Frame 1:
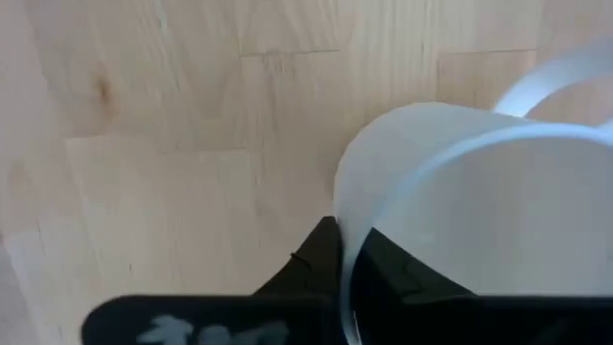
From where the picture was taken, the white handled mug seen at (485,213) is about 13.8 cm away.
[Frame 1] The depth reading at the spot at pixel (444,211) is 14.7 cm.
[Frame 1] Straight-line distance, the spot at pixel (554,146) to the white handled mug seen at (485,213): 3.8 cm.
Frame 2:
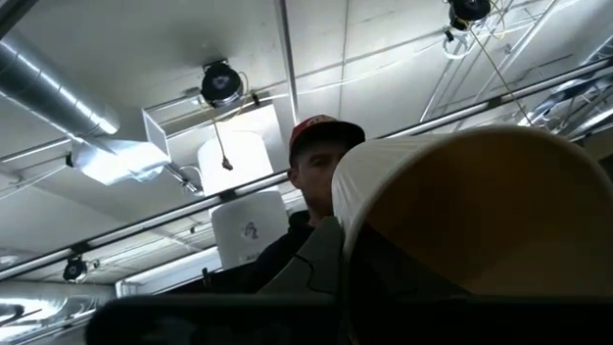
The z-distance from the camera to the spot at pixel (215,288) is 202.3 cm.
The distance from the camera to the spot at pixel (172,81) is 238.4 cm.
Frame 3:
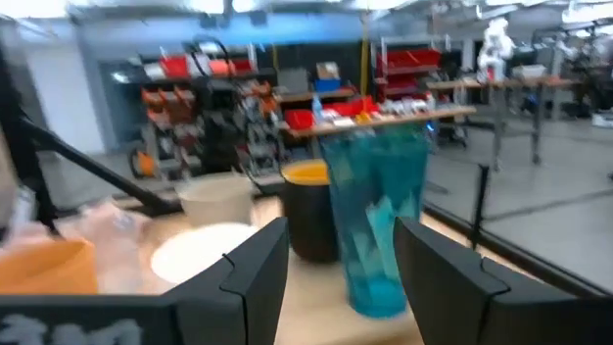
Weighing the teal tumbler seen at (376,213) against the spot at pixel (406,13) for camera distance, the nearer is the teal tumbler seen at (376,213).
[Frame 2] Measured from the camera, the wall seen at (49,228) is 351.8 cm away.
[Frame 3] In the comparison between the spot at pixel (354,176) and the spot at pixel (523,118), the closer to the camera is the spot at pixel (354,176).
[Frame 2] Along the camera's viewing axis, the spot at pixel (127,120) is 240.4 cm out.
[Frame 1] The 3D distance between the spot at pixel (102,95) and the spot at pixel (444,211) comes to 17.4 cm.
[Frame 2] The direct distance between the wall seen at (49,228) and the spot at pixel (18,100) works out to 243.6 cm.
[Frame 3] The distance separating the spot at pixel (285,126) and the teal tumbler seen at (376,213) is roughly 229.2 cm.
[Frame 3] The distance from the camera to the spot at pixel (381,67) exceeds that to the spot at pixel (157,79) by 179.7 cm.
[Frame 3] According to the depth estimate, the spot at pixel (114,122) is 452.6 cm from the camera.
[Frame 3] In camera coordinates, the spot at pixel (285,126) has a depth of 250.0 cm.
